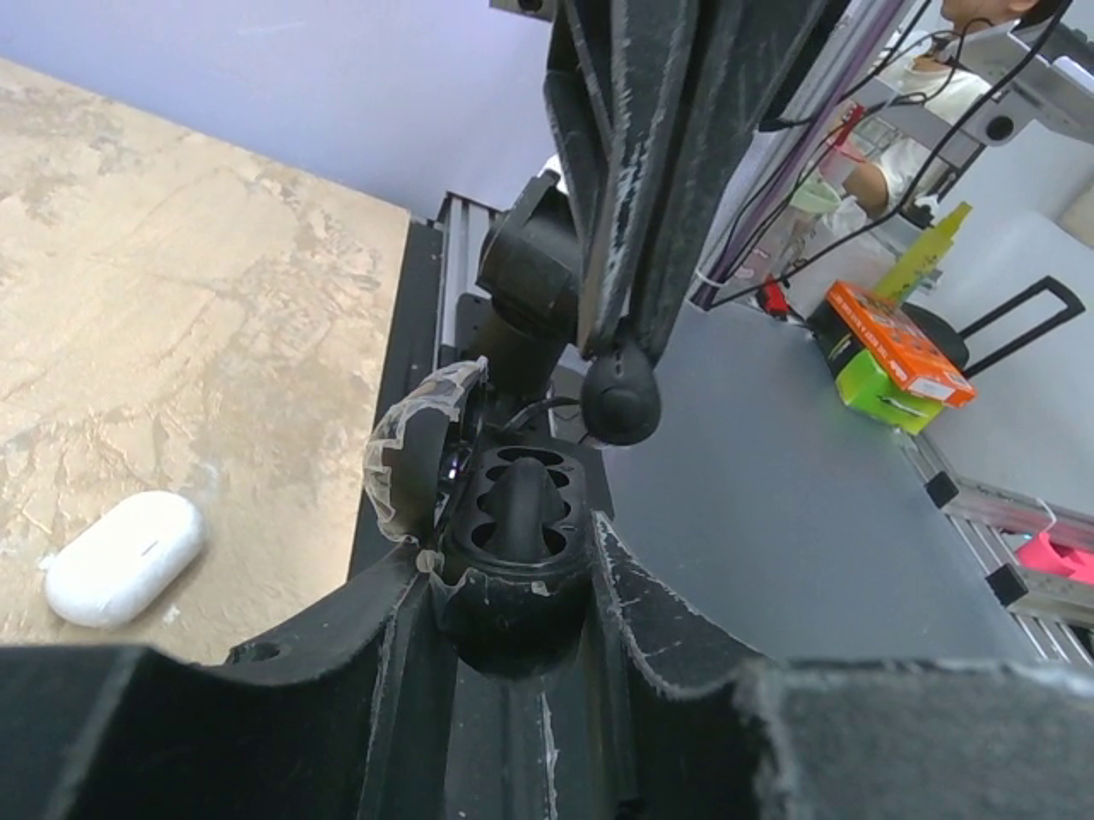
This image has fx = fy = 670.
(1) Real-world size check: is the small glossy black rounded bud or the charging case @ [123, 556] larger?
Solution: the charging case
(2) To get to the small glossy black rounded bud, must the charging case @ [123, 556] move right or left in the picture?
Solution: right
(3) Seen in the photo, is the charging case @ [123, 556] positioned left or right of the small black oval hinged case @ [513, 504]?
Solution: left
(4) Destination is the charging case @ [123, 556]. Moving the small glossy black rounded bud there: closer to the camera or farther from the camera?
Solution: farther
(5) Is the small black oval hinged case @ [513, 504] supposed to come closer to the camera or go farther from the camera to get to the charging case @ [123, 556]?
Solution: farther
